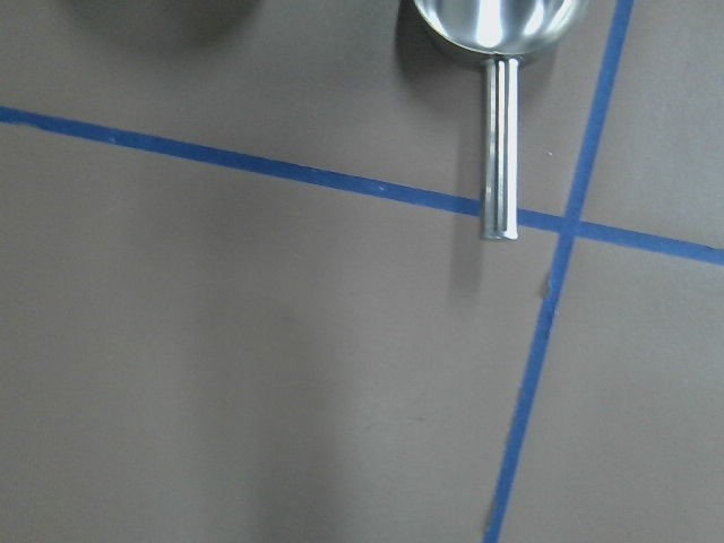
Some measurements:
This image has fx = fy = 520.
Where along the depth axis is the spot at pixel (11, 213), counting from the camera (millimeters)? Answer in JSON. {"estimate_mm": 331}
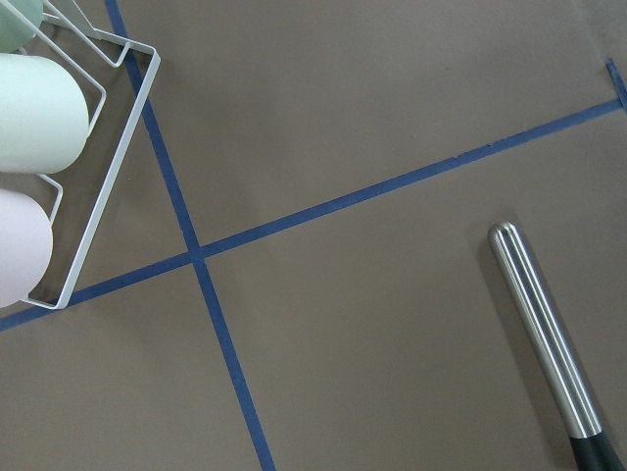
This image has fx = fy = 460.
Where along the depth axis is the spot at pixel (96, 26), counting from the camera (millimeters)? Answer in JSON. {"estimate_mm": 393}
